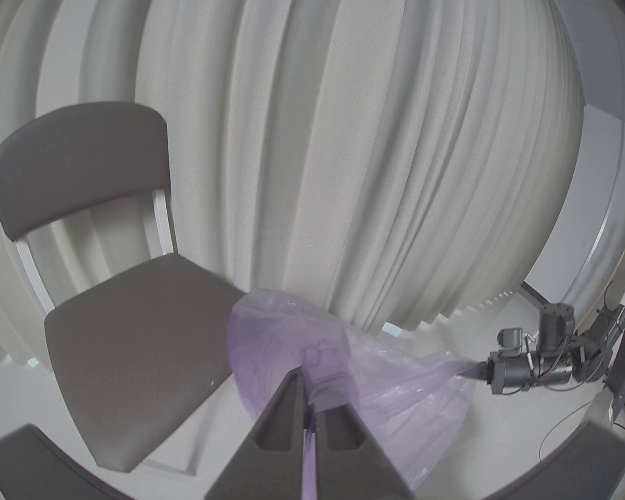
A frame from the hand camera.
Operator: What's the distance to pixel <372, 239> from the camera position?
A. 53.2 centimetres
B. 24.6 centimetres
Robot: A. 53.2 centimetres
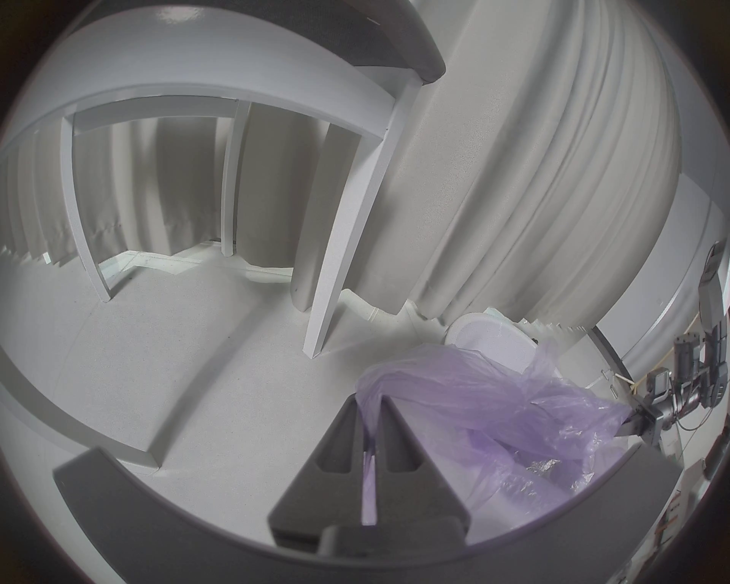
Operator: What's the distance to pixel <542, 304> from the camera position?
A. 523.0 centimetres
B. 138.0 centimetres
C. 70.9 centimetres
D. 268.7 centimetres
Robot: C. 70.9 centimetres
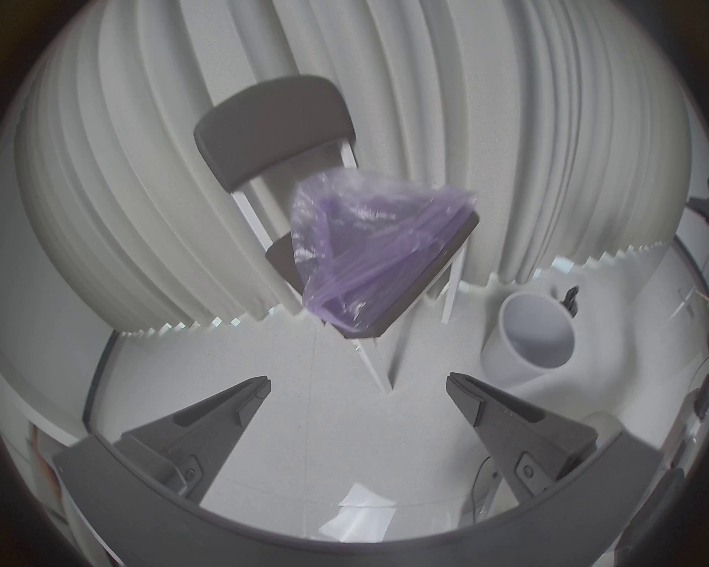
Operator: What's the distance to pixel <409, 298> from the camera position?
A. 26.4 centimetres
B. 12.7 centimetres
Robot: A. 26.4 centimetres
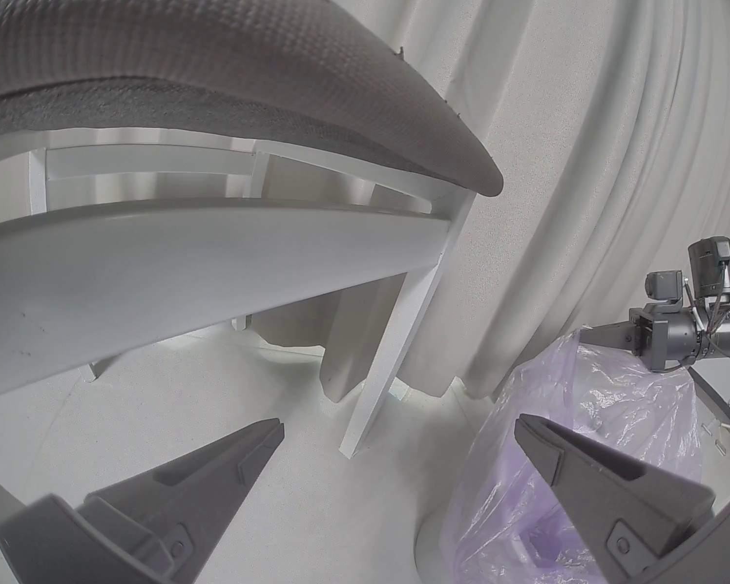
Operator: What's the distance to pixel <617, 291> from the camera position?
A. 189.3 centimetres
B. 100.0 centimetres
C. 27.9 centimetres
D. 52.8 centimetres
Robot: D. 52.8 centimetres
